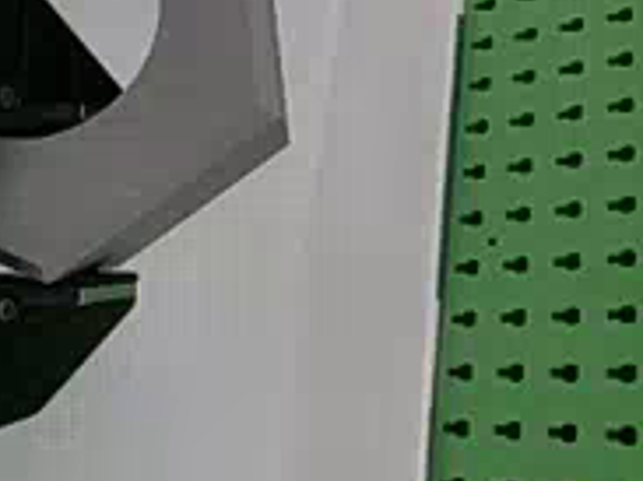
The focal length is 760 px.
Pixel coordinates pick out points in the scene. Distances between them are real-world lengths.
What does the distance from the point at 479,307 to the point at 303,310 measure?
0.670 feet

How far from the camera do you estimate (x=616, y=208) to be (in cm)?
64.7

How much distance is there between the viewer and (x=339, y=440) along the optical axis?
581 mm

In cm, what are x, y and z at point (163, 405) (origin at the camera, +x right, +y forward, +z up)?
(-8.8, 46.2, -9.5)

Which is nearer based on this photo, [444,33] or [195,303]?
[195,303]

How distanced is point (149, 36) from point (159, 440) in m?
0.24

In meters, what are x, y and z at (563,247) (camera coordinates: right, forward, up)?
(0.218, 0.658, -0.007)

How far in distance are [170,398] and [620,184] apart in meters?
0.42

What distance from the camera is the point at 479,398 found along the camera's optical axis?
2.184 feet

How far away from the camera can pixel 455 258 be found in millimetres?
721

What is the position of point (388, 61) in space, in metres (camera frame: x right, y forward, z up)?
(0.061, 0.677, 0.162)

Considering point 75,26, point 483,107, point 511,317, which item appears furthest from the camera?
point 483,107

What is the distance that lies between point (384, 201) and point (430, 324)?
0.423ft

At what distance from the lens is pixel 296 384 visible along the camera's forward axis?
1.811ft

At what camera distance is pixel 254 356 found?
52.2cm

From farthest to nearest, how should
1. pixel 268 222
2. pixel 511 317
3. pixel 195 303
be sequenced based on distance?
pixel 511 317, pixel 268 222, pixel 195 303

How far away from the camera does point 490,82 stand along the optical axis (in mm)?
767

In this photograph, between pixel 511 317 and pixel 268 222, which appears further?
pixel 511 317

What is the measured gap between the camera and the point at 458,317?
27.68 inches

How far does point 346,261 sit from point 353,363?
0.08 metres

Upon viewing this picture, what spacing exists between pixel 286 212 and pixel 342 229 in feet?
0.22

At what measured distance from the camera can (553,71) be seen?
2.358ft

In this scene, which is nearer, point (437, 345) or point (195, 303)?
point (195, 303)
